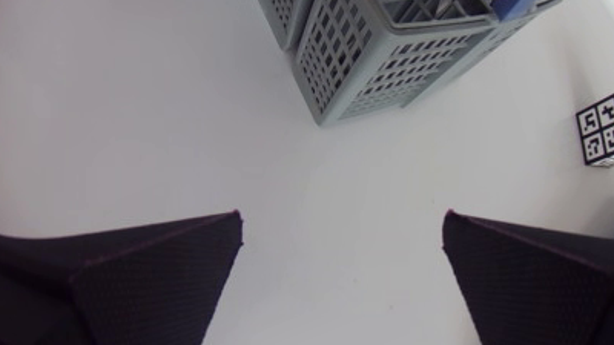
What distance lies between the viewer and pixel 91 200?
192 millimetres

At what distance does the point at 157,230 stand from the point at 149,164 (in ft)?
0.50

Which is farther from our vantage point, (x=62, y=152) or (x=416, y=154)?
(x=416, y=154)

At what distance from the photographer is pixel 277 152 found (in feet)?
0.73

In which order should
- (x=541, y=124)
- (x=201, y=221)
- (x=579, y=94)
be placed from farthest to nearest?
(x=579, y=94)
(x=541, y=124)
(x=201, y=221)

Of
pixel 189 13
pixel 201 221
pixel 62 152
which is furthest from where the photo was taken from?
pixel 189 13

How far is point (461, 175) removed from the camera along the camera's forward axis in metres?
0.25

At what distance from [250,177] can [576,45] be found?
16.83 inches

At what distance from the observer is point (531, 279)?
0.06 m

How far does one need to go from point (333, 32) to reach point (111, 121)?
155 mm

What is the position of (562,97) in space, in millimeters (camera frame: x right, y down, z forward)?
(273, -74, 295)

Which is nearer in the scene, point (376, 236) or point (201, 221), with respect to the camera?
point (201, 221)

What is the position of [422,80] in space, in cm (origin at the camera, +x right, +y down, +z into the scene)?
(7.0, -5.5, 19.7)

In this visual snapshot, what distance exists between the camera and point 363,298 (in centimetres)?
21.2

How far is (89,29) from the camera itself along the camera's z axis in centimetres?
21.3

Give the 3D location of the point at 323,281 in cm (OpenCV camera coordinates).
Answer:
(0.9, 6.8, 21.0)

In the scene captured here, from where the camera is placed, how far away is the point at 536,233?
6.3 centimetres

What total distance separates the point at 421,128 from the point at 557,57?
0.23 m

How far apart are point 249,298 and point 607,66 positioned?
20.65 inches

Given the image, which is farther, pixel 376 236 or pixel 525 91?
pixel 525 91

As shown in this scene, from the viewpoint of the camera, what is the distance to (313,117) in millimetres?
229

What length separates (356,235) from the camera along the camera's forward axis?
0.725 ft

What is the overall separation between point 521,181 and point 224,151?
23.7 cm
